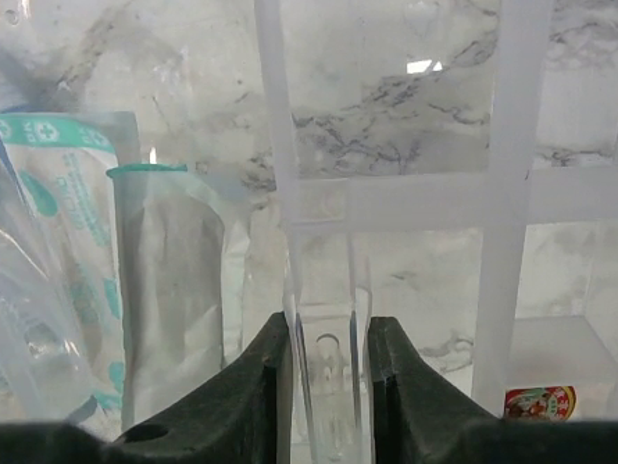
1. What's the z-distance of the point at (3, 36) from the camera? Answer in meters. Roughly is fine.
0.30
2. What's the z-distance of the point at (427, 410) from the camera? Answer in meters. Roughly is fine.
0.08
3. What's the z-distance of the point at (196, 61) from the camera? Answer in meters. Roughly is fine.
0.28
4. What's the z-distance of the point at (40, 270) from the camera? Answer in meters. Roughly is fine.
0.31
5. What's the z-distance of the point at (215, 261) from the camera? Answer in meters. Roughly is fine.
0.26
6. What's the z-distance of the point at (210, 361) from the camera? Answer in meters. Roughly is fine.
0.27
